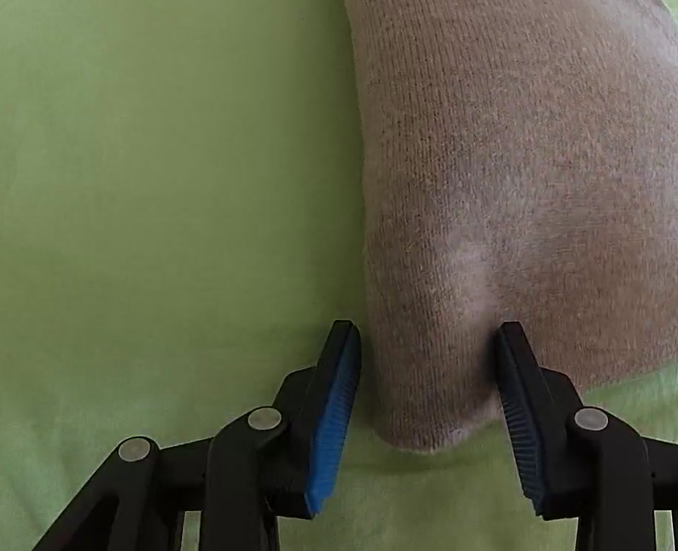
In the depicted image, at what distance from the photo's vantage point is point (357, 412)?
0.13 m

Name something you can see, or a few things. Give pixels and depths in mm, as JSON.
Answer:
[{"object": "green sheet", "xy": [92, 108], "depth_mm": 152}, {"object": "folded beige knit garment", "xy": [529, 108], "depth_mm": 120}]

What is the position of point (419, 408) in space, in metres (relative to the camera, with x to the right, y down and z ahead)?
(0.020, 0.035, 0.112)

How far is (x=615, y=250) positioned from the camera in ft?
0.43

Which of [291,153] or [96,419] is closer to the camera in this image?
[96,419]

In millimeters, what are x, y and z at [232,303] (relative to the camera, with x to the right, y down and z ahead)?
(-34, 9, 142)

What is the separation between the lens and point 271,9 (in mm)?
187

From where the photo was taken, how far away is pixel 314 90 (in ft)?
0.58

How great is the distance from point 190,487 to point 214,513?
0.01m

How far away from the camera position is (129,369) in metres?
0.13

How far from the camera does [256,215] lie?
0.15 meters

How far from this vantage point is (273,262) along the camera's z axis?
150mm

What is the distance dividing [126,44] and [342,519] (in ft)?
0.65

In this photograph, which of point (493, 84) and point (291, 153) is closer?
point (493, 84)

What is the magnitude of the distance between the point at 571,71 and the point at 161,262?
0.15 metres

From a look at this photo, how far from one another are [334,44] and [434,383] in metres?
0.15

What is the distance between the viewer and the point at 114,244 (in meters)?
0.14
